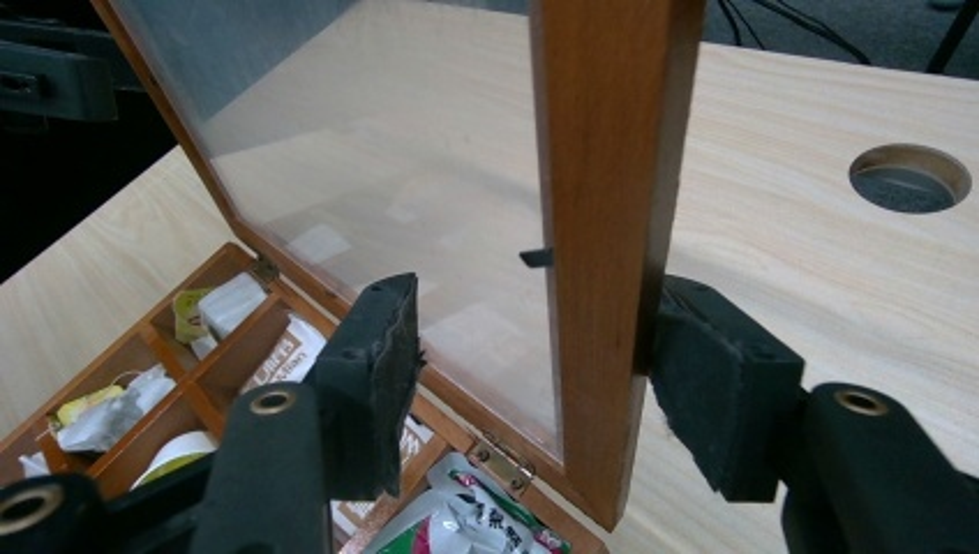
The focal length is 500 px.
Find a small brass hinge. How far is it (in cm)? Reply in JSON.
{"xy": [490, 455], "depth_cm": 18.0}
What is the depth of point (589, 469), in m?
0.143
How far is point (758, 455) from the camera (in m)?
0.072
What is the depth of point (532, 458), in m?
0.174
